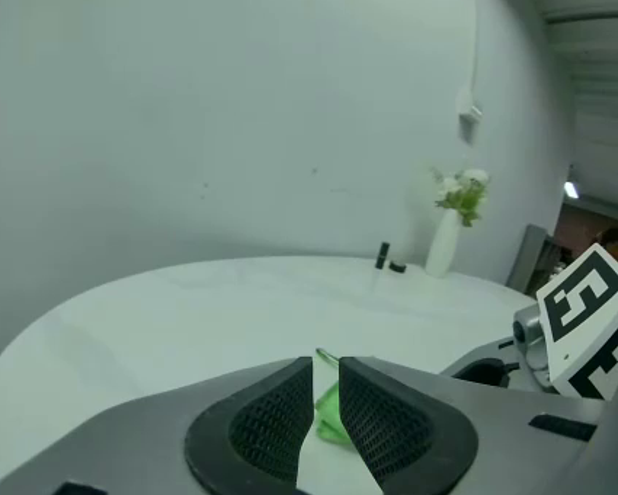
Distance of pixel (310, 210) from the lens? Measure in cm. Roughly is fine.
55
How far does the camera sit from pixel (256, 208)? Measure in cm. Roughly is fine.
50
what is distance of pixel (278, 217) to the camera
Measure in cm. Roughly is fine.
52
